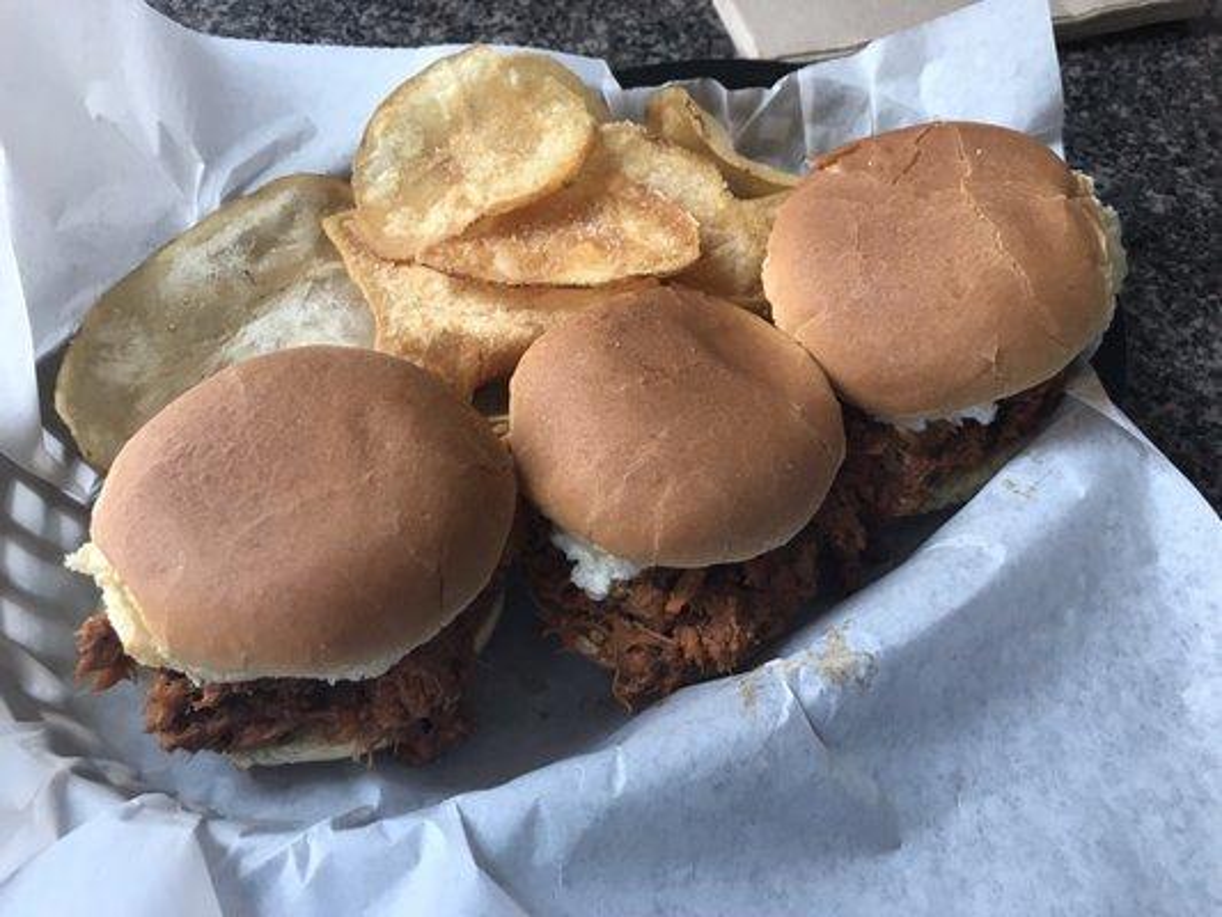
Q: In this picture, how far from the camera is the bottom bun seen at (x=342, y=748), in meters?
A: Estimated at 0.374 meters.
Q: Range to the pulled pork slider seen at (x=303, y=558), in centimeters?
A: 35.5 centimeters from the camera.
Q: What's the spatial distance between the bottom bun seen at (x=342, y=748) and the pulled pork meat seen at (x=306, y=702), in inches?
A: approx 0.5 inches
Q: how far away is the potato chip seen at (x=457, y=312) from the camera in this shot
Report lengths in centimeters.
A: Depth: 40.7 centimeters.
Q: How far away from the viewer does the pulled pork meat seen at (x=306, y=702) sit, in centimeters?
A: Roughly 36.9 centimeters.
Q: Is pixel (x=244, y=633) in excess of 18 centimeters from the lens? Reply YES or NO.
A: YES
